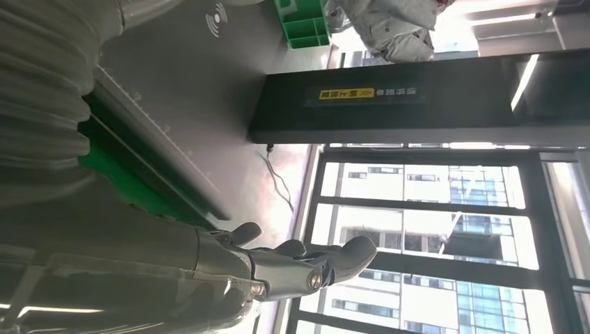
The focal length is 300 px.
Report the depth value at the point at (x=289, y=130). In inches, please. 20.5 inches
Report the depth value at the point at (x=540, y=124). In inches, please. 16.3 inches
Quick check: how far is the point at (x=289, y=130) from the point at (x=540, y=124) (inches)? 14.5 inches
